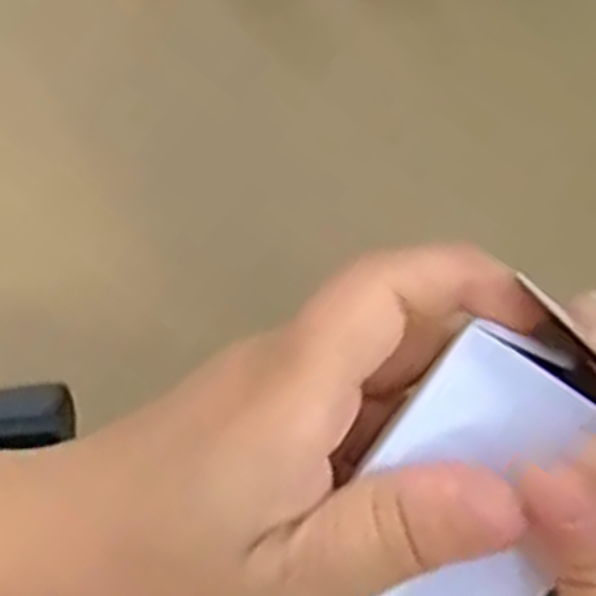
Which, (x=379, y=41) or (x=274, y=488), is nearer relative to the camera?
(x=274, y=488)

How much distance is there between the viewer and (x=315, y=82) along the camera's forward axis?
1.319 ft

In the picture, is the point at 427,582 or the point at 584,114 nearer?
the point at 427,582

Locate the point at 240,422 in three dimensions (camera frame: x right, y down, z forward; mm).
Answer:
(-12, 24, 219)

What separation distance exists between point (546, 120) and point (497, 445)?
20.7cm

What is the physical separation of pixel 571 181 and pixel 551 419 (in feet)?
0.65

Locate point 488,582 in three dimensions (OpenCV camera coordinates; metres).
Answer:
(0.038, 0.057, 0.232)

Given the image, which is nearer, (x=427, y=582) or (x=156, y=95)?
(x=427, y=582)

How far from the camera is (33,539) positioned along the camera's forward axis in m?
0.23

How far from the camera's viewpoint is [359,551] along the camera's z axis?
0.22 m

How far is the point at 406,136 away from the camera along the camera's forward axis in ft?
1.32

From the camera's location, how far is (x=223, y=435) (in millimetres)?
219

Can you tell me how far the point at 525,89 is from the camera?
400mm

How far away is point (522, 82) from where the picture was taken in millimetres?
400

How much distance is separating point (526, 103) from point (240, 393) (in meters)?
0.22

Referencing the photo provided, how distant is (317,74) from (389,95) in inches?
1.13

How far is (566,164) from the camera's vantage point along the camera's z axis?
39.9cm

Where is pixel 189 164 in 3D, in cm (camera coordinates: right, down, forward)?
(-4.0, -5.0, 39.0)

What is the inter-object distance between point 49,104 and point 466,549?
9.34 inches

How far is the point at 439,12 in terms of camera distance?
1.337 ft

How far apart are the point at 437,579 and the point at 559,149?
0.21 metres

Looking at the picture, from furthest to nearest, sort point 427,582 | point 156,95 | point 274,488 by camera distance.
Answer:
point 156,95, point 427,582, point 274,488

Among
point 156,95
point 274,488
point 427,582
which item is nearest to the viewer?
point 274,488
